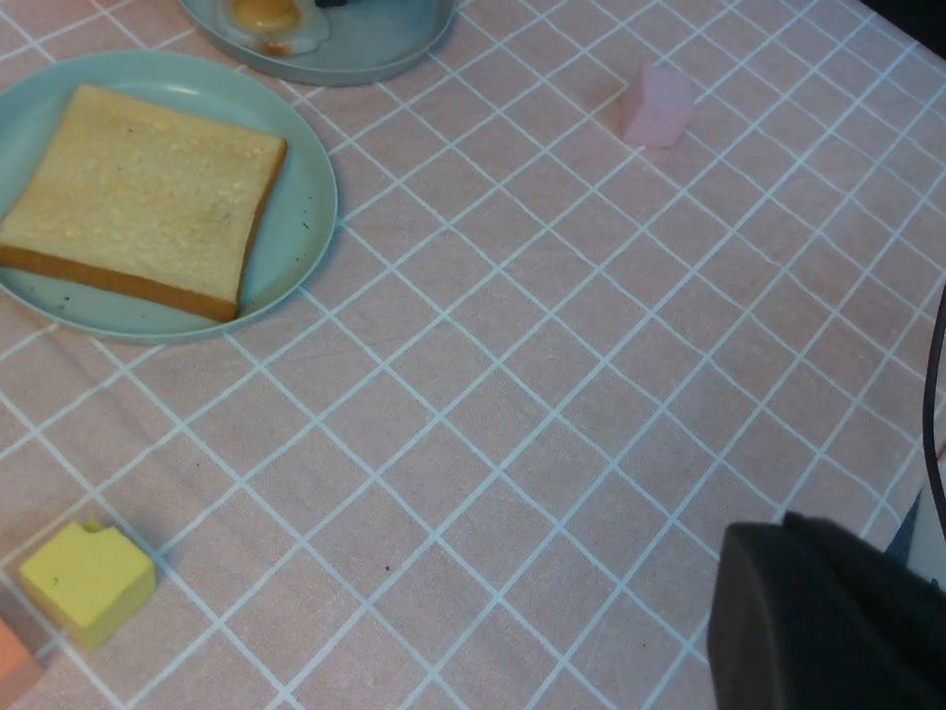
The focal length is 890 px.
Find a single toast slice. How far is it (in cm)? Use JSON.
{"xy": [138, 201], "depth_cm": 46.5}
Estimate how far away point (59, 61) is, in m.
0.563
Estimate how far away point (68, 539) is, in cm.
35.5
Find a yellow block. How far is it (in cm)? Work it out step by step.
Location: (88, 584)
Opposite edges: (51, 538), (129, 617)
Apparent size = √((129 - 51)² + (617 - 538)²) = 111 px
Physical size ≈ 4.8 cm
Depth = focal length × physical size / apparent size = 890 × 4.8 / 111 = 38.5 cm
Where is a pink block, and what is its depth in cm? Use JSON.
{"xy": [657, 107], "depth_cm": 62.4}
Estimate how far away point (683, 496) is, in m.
0.507
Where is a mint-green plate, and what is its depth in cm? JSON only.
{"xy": [305, 211], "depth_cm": 54.0}
